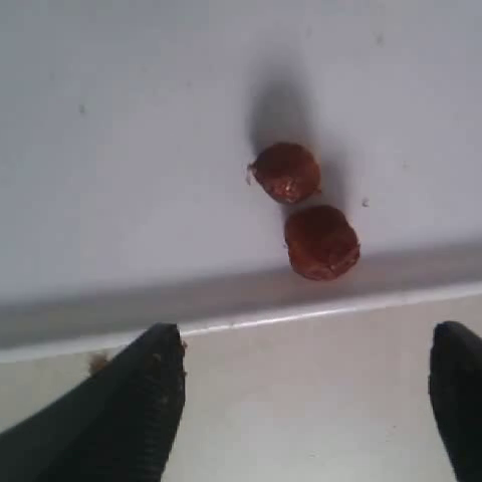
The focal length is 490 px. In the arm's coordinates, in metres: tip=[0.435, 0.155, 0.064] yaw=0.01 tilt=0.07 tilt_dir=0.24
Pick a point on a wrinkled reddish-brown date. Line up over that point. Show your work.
Wrinkled reddish-brown date: at (321, 241)
Going straight down, the gripper lands at: (294, 261)
Gap right in the picture ~ 0.009 m
Gap up in the picture ~ 0.008 m
Picture right, in the arm's axes = (cos(yaw), sin(yaw)) = (cos(0.01), sin(0.01)) = (1.000, 0.010)
Picture up, in the arm's axes = (-sin(yaw), cos(yaw)) = (-0.010, 1.000)
Move = gap right * picture right + gap up * picture up = 0.009 * (1.000, 0.010) + 0.008 * (-0.010, 1.000) = (0.009, 0.008) m
New position = tip + move = (0.435, 0.155) + (0.009, 0.008) = (0.444, 0.163) m
Length of the move = sqrt(0.009**2 + 0.008**2) = 0.012 m
Lined up before the move (within 0.02 m)? 0.012 < 0.02, so yes
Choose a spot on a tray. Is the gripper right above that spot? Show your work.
Tray: at (449, 115)
Going straight down, the gripper lands at: (294, 261)
Gap right in the picture ~ 0.057 m
Gap up in the picture ~ 0.048 m
Picture right, in the arm's axes = (cos(yaw), sin(yaw)) = (cos(0.01), sin(0.01)) = (1.000, 0.010)
Picture up, in the arm's axes = (-sin(yaw), cos(yaw)) = (-0.010, 1.000)
Move = gap right * picture right + gap up * picture up = 0.057 * (1.000, 0.010) + 0.048 * (-0.010, 1.000) = (0.057, 0.049) m
New position = tip + move = (0.435, 0.155) + (0.057, 0.049) = (0.492, 0.204) m
Length of the move = sqrt(0.057**2 + 0.049**2) = 0.075 m
Lined up (within 0.02 m)? 0.075 >= 0.02, so no
